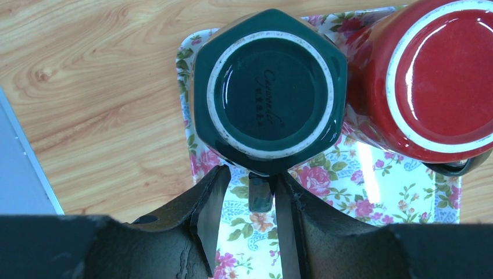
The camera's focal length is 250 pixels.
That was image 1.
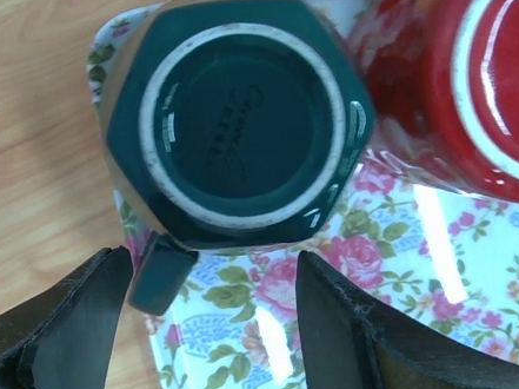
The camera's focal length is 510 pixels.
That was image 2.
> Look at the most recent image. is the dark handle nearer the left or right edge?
Left
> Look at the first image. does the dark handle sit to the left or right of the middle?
Right
